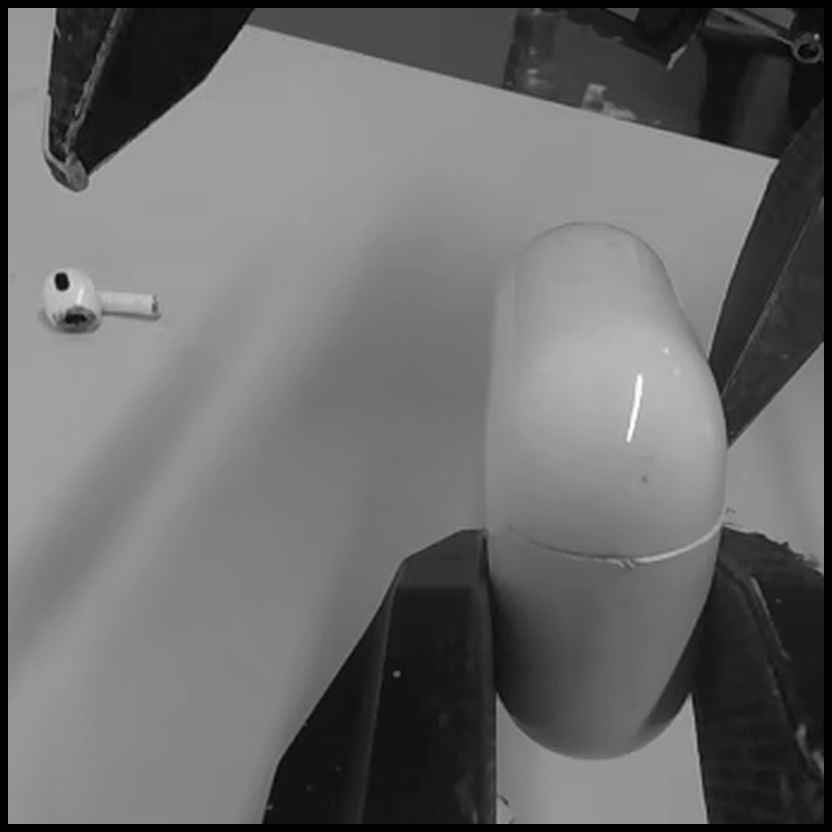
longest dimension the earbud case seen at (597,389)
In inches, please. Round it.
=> 2
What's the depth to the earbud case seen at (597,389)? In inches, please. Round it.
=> 3
